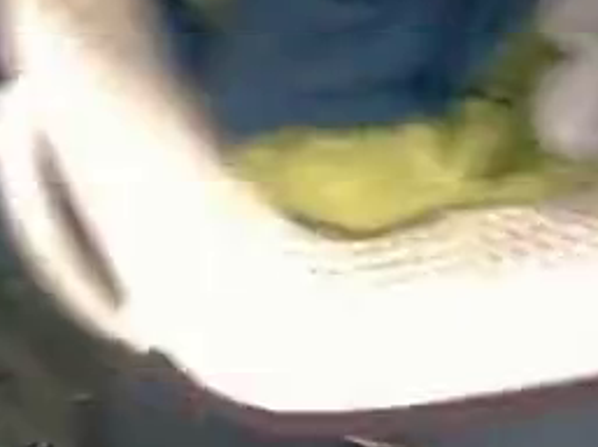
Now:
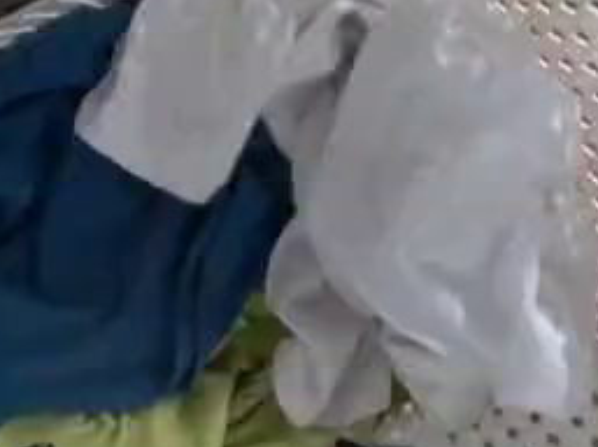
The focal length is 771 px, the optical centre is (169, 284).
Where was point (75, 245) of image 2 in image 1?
out of view
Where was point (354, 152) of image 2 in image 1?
out of view
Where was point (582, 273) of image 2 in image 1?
out of view
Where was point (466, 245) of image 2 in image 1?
out of view
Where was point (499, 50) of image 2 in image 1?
out of view
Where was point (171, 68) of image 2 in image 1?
out of view
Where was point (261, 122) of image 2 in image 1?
out of view
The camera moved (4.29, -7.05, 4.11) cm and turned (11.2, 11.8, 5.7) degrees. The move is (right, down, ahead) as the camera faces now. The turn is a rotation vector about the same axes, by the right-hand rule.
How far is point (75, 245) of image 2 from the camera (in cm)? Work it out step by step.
Same point in image 1: out of view, so can't triangulate
Depth by eye: about 33.3 cm
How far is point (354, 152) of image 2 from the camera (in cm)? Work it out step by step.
Same point in image 1: out of view, so can't triangulate
Depth by eye: about 30.5 cm
